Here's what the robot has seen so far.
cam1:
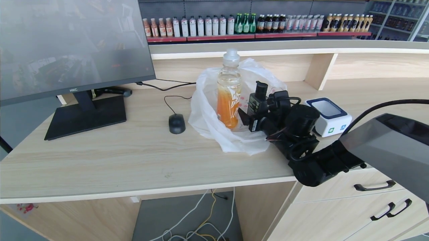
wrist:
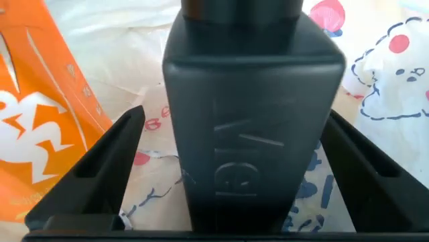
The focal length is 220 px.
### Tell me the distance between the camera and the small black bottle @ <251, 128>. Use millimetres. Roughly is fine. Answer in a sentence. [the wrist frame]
The z-distance from the camera to the small black bottle @ <251, 128> is 53 millimeters.

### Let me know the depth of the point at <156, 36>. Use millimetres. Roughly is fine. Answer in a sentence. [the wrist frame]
Measured from the camera, the point at <156, 36> is 247 millimeters away.

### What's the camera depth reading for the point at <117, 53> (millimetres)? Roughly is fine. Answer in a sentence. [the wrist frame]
Measured from the camera, the point at <117, 53> is 224 millimeters away.

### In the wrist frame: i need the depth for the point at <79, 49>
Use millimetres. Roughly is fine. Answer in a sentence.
The photo places the point at <79, 49> at a depth of 213 millimeters.

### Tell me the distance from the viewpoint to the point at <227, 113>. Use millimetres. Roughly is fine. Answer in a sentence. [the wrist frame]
The camera sees the point at <227, 113> at a depth of 51 millimeters.

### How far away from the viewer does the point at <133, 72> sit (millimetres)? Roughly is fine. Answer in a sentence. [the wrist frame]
The point at <133, 72> appears at a camera distance of 222 millimeters.

